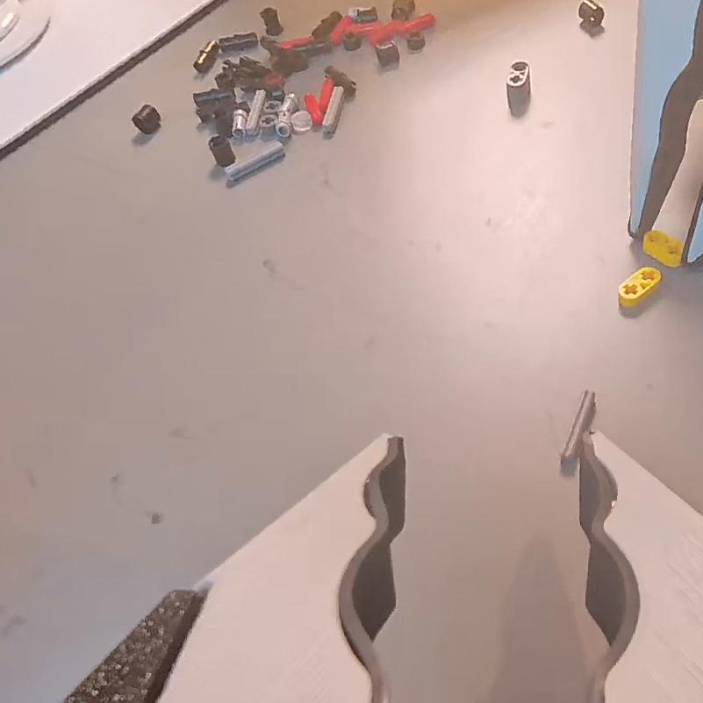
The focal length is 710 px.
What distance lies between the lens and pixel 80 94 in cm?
36.2

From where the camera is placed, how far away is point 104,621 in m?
0.193

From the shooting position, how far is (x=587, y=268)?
0.757 ft

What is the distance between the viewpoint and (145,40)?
1.229ft
